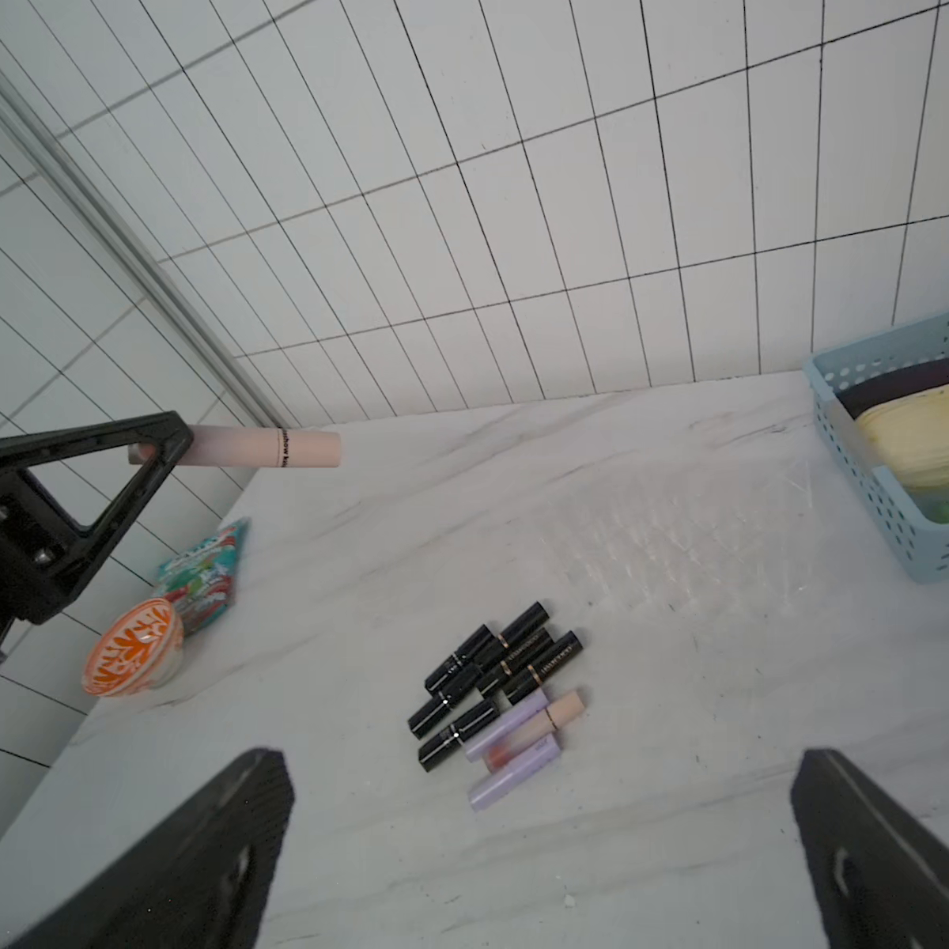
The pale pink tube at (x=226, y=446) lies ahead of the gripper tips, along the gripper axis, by 16.1 cm.
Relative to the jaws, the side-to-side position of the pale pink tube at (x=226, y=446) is 14.6 cm to the left.
